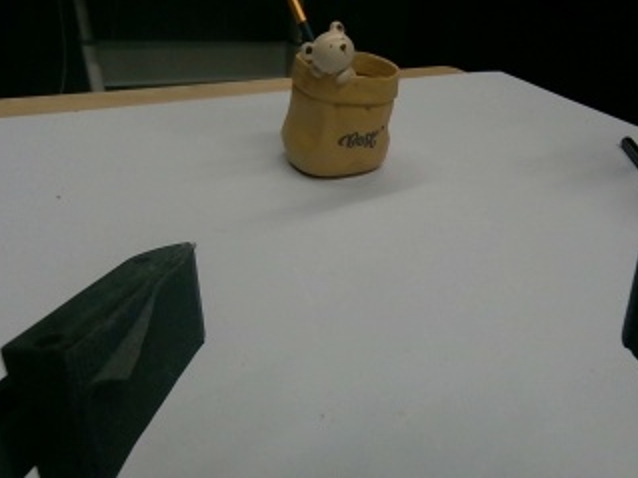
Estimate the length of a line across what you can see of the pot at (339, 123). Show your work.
Actual span: about 7.5 cm
Edge pixels: (288, 106), (389, 123)
Span in pixels = sqrt((389 - 288)^2 + (123 - 106)^2) = 102 px
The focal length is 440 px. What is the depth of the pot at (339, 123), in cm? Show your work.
Distance from the camera = focal length * actual span / span in pixels = 440 * 7.5 / 102 = 32.4 cm
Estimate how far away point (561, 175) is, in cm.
40.8
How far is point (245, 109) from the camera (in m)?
0.420
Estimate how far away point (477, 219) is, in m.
0.317
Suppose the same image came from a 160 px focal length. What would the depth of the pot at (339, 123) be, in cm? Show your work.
Distance from the camera = focal length * actual span / span in pixels = 160 * 7.5 / 102 = 11.8 cm
